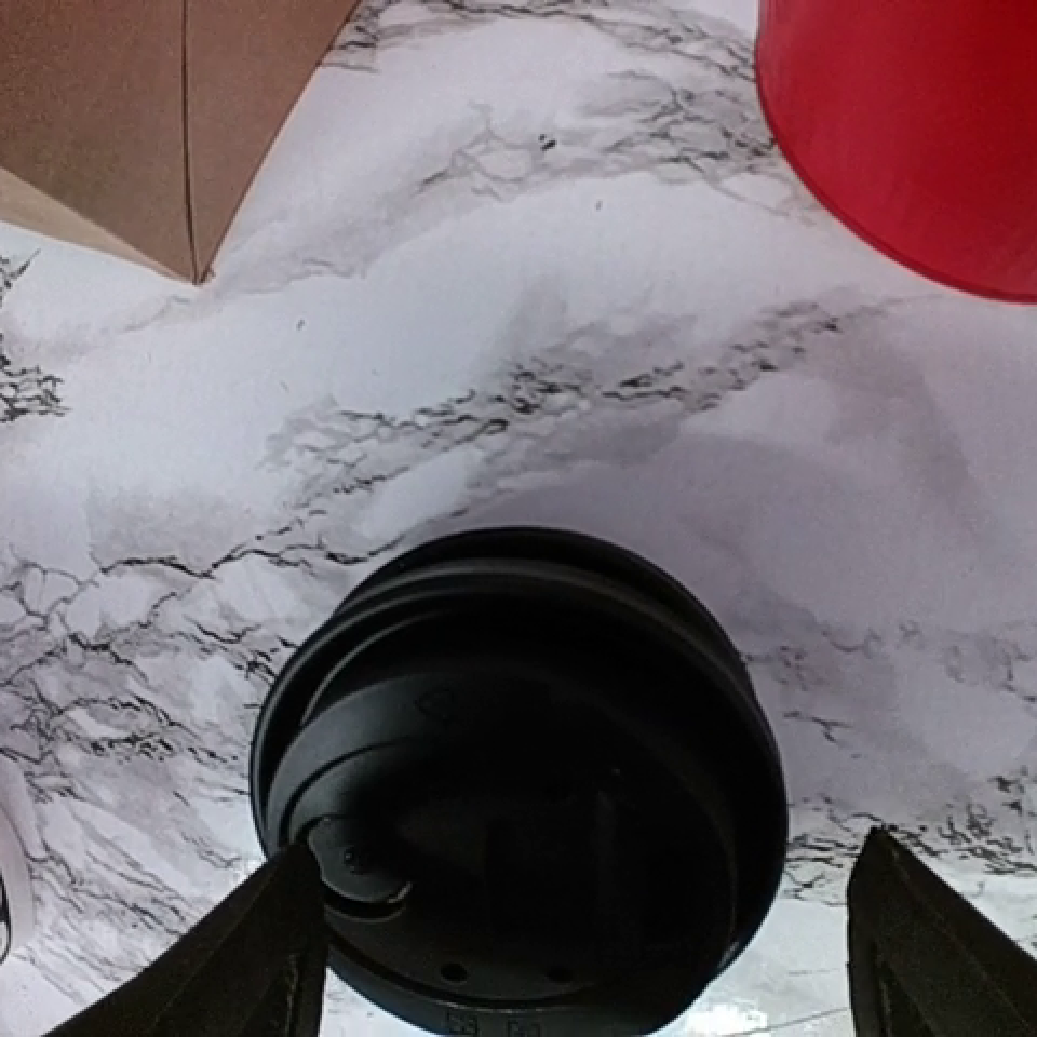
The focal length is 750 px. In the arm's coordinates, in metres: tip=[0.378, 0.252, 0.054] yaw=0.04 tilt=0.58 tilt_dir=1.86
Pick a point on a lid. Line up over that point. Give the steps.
Lid: at (521, 780)
Where the gripper would land: (587, 888)
Error right in the picture ≈ -0.008 m
Error up in the picture ≈ 0.017 m
Picture right, in the arm's axes = (cos(yaw), sin(yaw)) = (cos(0.04), sin(0.04)) = (0.999, 0.040)
Picture up, in the arm's axes = (-sin(yaw), cos(yaw)) = (-0.040, 0.999)
Move = error right · picture right + error up · picture up = -0.008 · (0.999, 0.040) + 0.017 · (-0.040, 0.999) = (-0.009, 0.017) m
Target = tip + move = (0.378, 0.252) + (-0.009, 0.017) = (0.369, 0.269) m
Length of the move = √((-0.009)² + 0.017²) = 0.019 m
Lined up to begin with (within 0.02 m)? 0.019 < 0.02, so yes
